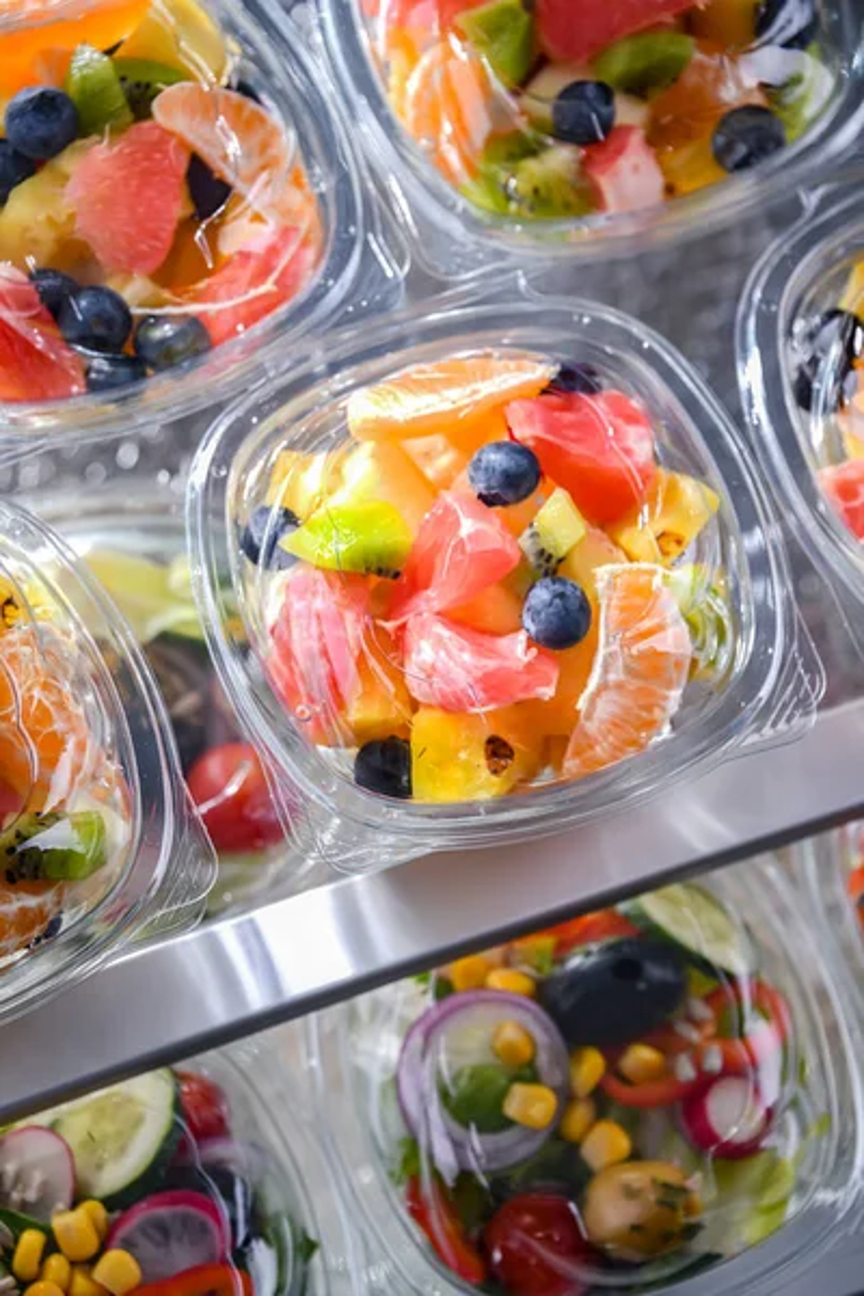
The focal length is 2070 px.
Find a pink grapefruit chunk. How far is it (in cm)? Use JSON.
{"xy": [474, 666], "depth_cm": 40.8}
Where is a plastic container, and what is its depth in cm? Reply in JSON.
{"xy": [724, 543], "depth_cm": 44.1}
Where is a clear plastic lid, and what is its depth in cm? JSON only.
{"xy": [484, 588], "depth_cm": 41.3}
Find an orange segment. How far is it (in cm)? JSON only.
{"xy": [631, 670], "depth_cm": 41.6}
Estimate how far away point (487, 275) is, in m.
0.49
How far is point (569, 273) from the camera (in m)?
0.49
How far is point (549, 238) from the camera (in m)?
0.49
